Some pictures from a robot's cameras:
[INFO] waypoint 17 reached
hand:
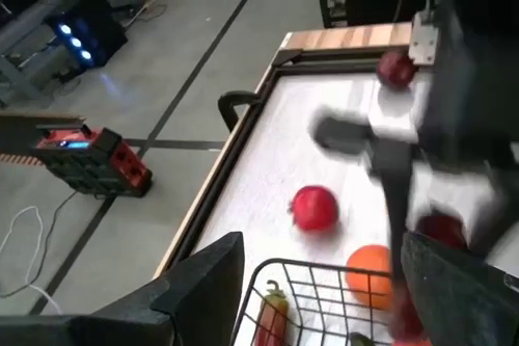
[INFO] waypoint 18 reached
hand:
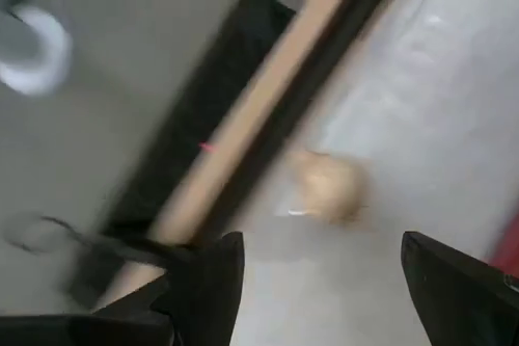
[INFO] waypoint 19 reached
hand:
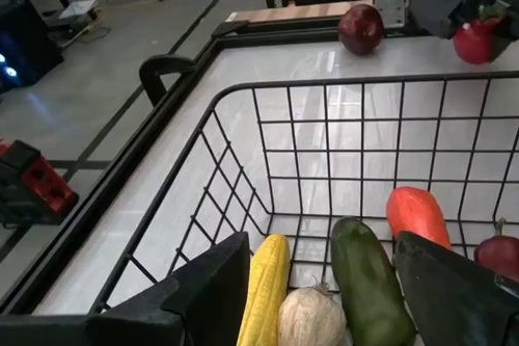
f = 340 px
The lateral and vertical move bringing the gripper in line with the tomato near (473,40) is 19.7 centimetres to the right and 8.7 centimetres up.
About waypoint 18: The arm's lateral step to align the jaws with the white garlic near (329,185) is 1.0 centimetres to the right.
